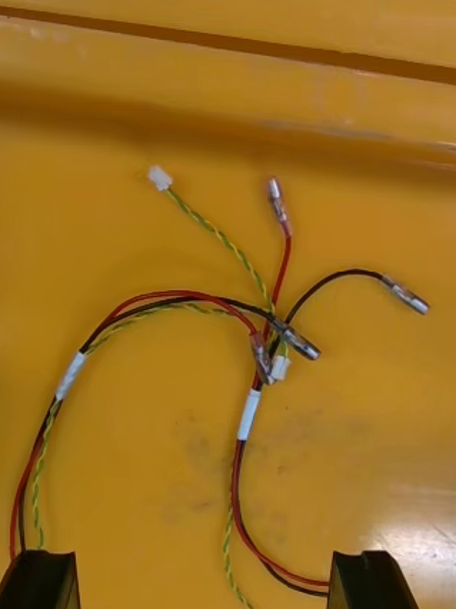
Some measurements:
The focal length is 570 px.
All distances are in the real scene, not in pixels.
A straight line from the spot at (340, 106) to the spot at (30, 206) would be 125 millimetres long.
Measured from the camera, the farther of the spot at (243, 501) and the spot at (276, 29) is the spot at (243, 501).
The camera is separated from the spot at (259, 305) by 223 millimetres.
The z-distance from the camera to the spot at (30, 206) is 211 millimetres.
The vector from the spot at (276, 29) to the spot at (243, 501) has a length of 191 millimetres.
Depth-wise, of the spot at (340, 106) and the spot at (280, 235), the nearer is the spot at (340, 106).
